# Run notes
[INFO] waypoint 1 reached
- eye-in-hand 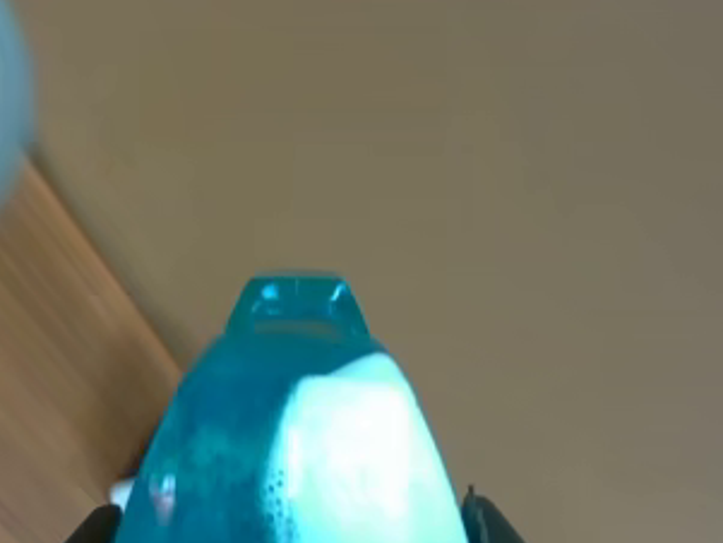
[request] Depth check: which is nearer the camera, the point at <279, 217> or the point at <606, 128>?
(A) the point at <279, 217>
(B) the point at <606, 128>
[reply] (B)
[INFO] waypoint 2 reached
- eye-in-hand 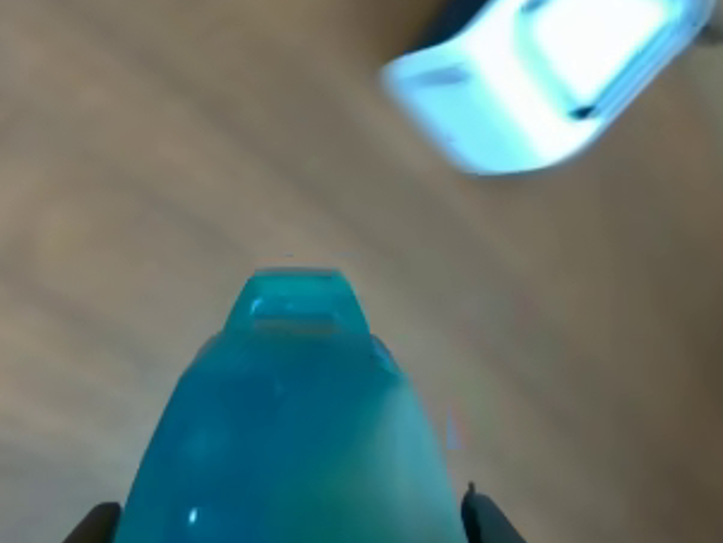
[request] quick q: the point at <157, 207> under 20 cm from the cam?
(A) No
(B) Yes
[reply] (A)
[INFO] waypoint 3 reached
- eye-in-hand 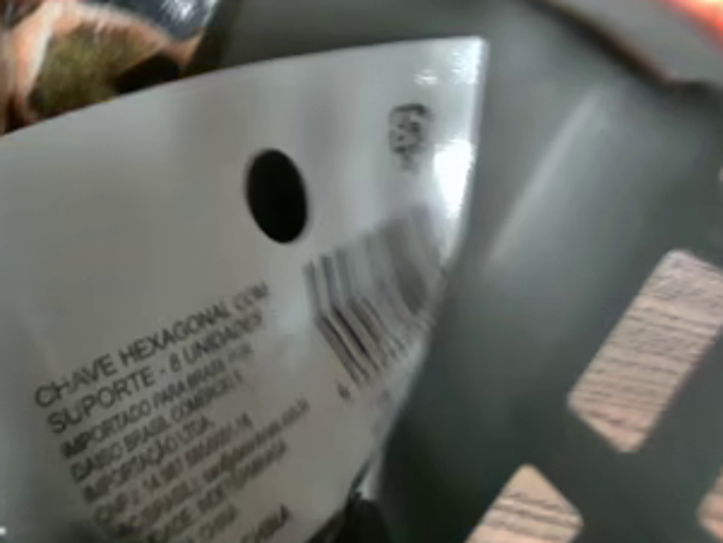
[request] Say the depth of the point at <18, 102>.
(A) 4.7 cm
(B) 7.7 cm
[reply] (B)
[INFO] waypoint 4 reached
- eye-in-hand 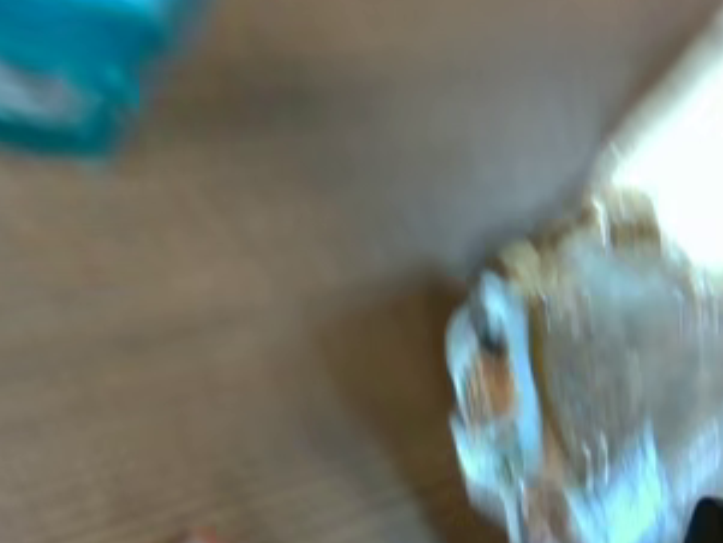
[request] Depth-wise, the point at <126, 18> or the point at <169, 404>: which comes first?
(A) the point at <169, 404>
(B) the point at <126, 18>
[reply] (B)
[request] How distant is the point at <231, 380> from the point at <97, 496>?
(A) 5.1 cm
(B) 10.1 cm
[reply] (A)
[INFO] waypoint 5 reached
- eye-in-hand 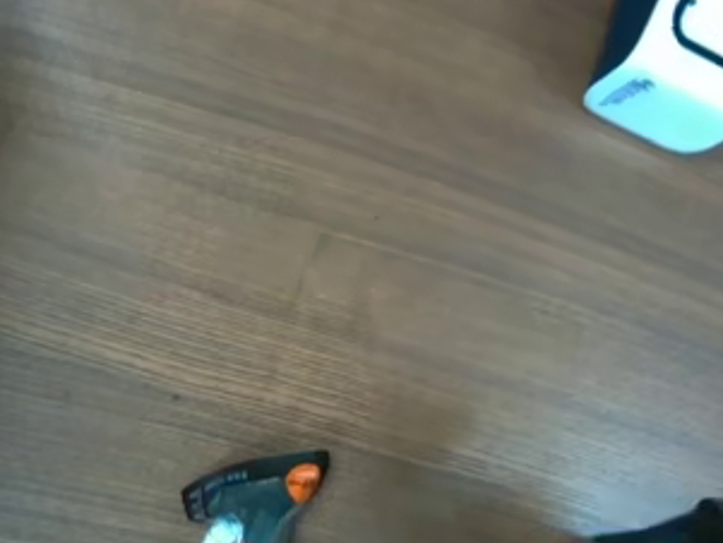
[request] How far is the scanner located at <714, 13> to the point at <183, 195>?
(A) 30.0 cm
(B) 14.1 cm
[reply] (A)
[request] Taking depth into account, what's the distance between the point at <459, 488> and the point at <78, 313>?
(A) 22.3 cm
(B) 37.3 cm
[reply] (A)
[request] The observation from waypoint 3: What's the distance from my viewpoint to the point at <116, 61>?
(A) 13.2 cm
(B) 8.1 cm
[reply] (B)
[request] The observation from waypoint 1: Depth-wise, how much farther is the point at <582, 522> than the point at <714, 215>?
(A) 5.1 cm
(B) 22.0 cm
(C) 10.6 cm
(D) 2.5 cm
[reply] (B)
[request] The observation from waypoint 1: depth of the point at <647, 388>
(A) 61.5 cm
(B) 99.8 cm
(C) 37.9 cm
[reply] (A)
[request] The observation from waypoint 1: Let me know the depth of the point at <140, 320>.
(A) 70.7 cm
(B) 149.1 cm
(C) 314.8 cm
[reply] (A)
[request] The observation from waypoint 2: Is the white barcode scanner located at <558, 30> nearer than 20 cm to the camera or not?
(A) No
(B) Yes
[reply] (A)
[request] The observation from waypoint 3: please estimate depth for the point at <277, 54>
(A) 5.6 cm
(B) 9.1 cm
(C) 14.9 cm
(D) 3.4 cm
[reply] (B)
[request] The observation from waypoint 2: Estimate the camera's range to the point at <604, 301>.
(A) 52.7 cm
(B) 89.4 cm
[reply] (A)
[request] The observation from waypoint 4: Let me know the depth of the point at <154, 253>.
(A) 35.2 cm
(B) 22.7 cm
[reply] (B)
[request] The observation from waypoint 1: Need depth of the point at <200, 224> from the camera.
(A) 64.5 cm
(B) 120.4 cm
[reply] (A)
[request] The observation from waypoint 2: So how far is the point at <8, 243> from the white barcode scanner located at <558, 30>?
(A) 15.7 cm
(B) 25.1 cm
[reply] (B)
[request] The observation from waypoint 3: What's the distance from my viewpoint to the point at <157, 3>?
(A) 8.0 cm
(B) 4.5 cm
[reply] (A)
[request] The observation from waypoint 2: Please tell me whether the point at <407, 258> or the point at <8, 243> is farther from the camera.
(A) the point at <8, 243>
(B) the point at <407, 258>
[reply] (B)
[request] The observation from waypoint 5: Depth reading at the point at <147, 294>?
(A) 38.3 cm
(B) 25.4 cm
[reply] (A)
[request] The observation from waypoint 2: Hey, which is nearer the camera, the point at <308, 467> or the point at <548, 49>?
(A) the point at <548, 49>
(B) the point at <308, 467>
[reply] (B)
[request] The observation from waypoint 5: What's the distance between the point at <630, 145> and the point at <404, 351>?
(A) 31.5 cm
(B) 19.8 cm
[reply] (B)
